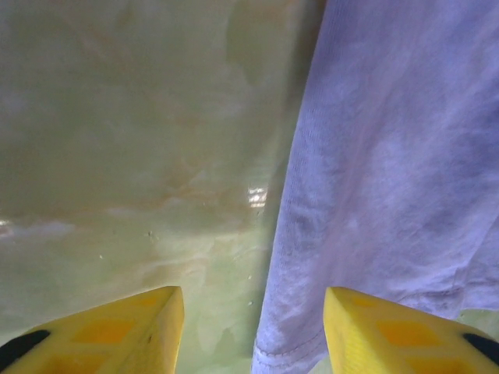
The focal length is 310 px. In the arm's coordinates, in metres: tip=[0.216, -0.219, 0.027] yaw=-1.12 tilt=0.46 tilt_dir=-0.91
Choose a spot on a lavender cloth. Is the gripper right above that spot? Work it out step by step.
Lavender cloth: at (388, 212)
Going straight down, the gripper lands at: (234, 254)
Offset right in the picture ≈ 0.068 m
Offset up in the picture ≈ 0.004 m
Picture right, in the arm's axes = (cos(yaw), sin(yaw)) = (cos(-1.12), sin(-1.12)) = (0.436, -0.900)
Picture up, in the arm's axes = (-sin(yaw), cos(yaw)) = (0.900, 0.436)
Move = offset right * picture right + offset up * picture up = 0.068 * (0.436, -0.900) + 0.004 * (0.900, 0.436) = (0.033, -0.059) m
New position = tip + move = (0.216, -0.219) + (0.033, -0.059) = (0.249, -0.278) m
Distance to move = sqrt(0.033^2 + (-0.059)^2) = 0.068 m
Lined up (within 0.02 m)? 0.068 >= 0.02, so no
